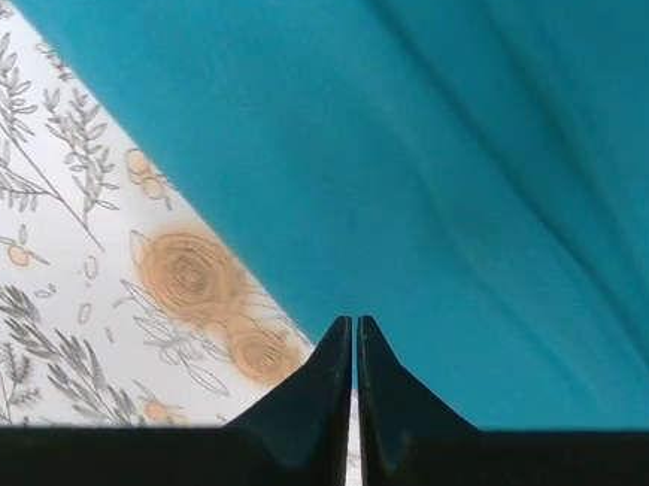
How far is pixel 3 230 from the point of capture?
0.792 feet

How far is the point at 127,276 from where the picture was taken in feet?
0.770

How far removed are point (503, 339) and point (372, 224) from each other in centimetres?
5.7

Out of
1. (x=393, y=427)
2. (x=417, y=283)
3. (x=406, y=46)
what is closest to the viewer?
(x=393, y=427)

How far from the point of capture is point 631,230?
16.6cm

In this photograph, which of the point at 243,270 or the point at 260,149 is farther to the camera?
the point at 243,270

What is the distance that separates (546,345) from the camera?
18.3cm

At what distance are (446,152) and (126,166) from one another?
4.51 inches

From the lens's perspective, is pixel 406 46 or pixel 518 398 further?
pixel 518 398

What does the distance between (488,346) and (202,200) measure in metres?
0.105

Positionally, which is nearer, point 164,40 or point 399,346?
point 164,40

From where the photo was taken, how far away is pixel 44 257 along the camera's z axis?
24.2 centimetres

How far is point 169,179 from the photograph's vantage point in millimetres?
196

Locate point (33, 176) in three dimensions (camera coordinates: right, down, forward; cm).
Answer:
(-10.9, -2.5, 22.5)

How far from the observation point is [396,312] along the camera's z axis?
0.193 meters

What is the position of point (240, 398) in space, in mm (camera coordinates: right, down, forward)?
(-35, 66, 249)

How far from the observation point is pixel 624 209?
0.164 meters

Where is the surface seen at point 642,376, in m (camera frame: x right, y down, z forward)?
(0.102, 0.043, 0.180)

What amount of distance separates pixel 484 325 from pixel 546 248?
0.033 meters

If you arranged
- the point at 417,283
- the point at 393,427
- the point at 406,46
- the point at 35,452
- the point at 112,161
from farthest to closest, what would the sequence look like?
the point at 112,161 → the point at 417,283 → the point at 406,46 → the point at 393,427 → the point at 35,452

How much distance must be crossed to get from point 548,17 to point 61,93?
158mm

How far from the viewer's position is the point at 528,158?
0.549 ft

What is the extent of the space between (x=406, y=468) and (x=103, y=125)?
19.8cm
